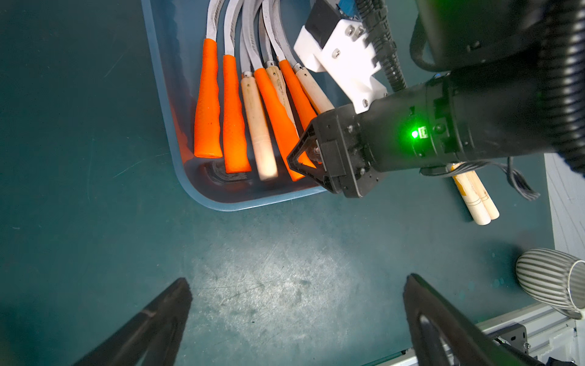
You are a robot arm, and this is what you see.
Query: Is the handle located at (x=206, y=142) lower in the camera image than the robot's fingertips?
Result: no
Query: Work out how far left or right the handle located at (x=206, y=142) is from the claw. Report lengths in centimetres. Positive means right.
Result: -10.3
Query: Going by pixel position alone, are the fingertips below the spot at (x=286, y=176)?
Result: yes
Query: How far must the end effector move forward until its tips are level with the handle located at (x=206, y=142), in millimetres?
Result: 178
